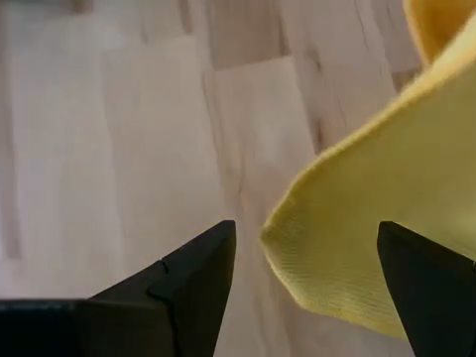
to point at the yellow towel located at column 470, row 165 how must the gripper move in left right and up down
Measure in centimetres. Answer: Translate 7.1 cm right and 1.5 cm up.
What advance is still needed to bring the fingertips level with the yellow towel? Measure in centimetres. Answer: Looks like 3.6 cm.
